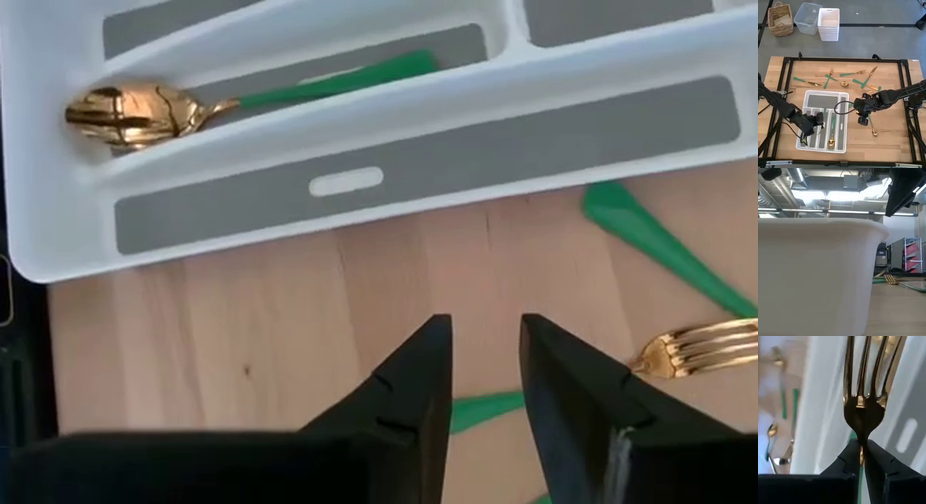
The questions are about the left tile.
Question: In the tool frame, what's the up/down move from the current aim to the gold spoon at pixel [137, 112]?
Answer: 41 millimeters up.

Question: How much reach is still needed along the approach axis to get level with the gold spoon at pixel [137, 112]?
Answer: About 174 millimeters.

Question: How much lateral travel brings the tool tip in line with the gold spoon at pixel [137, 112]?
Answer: 183 millimeters to the left.

